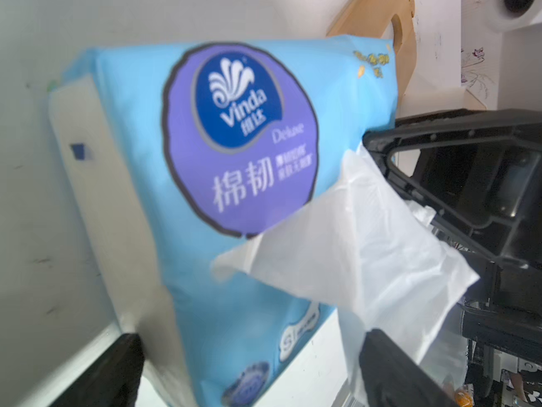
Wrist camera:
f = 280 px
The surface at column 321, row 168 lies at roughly 95mm from the camera.
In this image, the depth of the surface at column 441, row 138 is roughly 134mm.
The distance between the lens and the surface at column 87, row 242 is 97mm.
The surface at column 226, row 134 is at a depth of 68mm.
